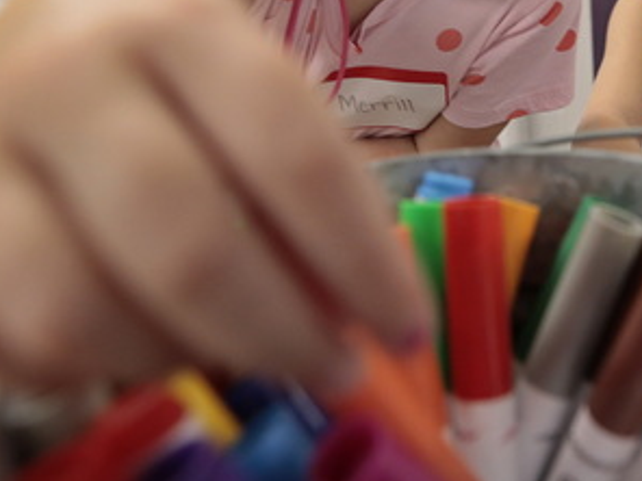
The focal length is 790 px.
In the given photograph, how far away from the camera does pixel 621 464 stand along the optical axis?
8.5 inches

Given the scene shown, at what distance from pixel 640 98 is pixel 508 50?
140mm

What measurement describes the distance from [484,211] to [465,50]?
0.55 metres

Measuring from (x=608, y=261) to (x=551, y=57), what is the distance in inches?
23.3

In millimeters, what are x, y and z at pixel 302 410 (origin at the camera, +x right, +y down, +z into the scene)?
(-2, 43, 219)

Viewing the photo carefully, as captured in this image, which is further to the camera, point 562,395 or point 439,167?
point 439,167

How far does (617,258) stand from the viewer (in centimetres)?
21

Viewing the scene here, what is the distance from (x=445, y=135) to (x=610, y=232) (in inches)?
22.6

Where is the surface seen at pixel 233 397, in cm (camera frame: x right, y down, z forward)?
(-2, 4, 23)

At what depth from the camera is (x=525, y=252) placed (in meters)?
0.26

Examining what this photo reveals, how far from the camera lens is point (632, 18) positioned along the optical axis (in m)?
0.75

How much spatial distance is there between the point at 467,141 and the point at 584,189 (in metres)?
0.52

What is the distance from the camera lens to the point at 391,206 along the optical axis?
11.2 inches

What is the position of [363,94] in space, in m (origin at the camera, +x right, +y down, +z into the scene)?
(0.04, -0.14, 0.76)

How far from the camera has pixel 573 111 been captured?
130 centimetres

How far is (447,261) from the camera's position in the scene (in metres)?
0.23

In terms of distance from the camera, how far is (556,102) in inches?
30.6

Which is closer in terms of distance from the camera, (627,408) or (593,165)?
(627,408)

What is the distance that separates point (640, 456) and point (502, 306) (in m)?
0.06

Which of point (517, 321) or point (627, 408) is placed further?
point (517, 321)

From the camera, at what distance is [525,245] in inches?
9.7
